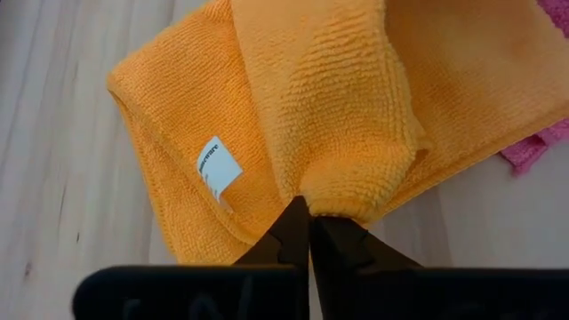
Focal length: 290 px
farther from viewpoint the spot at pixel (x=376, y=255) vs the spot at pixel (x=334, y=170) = spot at pixel (x=334, y=170)
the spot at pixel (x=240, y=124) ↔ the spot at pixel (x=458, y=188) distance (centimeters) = 10.9
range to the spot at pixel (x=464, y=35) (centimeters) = 13.6
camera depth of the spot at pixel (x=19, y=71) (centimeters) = 18.3
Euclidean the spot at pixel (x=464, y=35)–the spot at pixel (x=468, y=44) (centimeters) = 0.5
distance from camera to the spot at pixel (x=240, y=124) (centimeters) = 14.2
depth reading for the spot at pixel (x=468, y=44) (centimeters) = 13.5
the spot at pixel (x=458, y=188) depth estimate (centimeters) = 13.6
